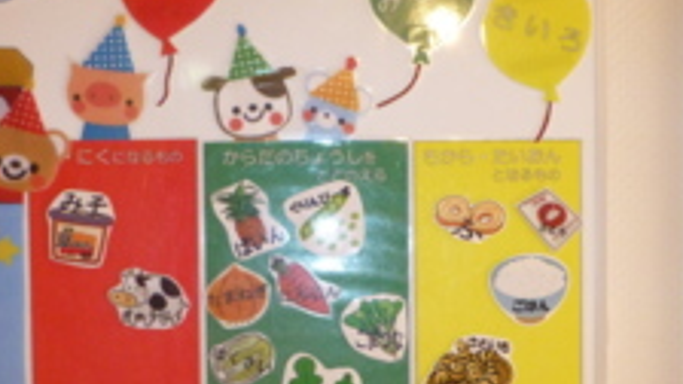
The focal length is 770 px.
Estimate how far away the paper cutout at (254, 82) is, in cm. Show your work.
Edges: (206, 78), (276, 137)
Actual size ≈ 8.8 cm
Apparent size = √((276 − 206)² + (137 − 78)²) = 92 px
Depth = focal length × actual size / apparent size = 770 × 8.8 / 92 = 73.7 cm
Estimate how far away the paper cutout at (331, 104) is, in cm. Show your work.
Edges: (346, 57), (346, 138)
Actual size ≈ 7.9 cm
Apparent size = 138 − 57 = 81 px
Depth = focal length × actual size / apparent size = 770 × 7.9 / 81 = 75.1 cm
